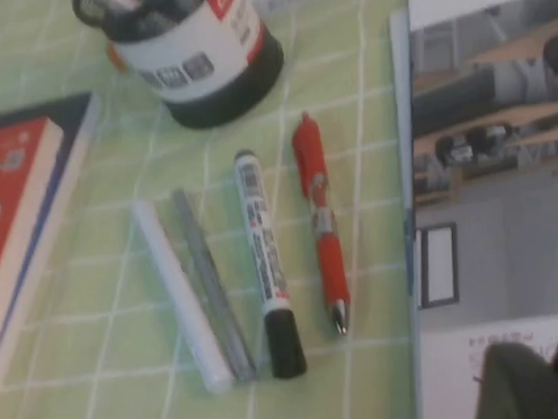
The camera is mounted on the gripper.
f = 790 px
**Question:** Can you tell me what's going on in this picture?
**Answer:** Several pens and a marker lie on a green surface with a pale grid, with books, a round container and a printed picture around them.

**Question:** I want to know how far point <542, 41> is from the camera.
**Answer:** 39.6 centimeters or so.

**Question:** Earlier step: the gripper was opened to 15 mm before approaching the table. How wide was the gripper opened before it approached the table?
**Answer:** It was opened to 15 mm.

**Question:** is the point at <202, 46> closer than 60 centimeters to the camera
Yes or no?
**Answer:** Yes

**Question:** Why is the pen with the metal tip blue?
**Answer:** It's red, not blue.

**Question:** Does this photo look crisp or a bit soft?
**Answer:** It looks rather soft and blurry, with little fine detail.

